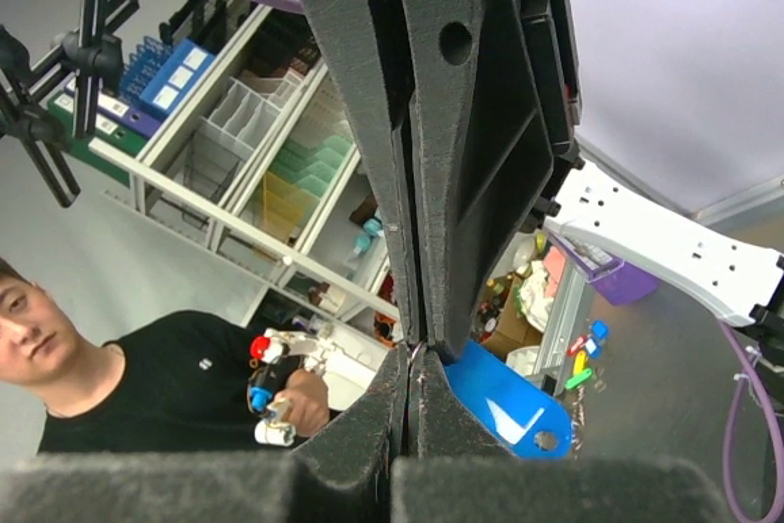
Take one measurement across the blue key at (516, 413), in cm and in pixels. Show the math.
True size ≈ 3.9 cm
Edge pixels: (450, 364), (568, 452)
Apparent size = sqrt((568 - 450)^2 + (452 - 364)^2) = 147 px
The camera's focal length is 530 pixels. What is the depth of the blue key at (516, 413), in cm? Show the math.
Distance = focal length * true size / apparent size = 530 * 3.9 / 147 = 14.1 cm
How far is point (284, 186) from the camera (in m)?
2.093
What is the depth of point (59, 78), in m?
0.613
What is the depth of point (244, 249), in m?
2.295
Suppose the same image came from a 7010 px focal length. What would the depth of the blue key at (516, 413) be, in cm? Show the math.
Distance = focal length * true size / apparent size = 7010 * 3.9 / 147 = 186.0 cm
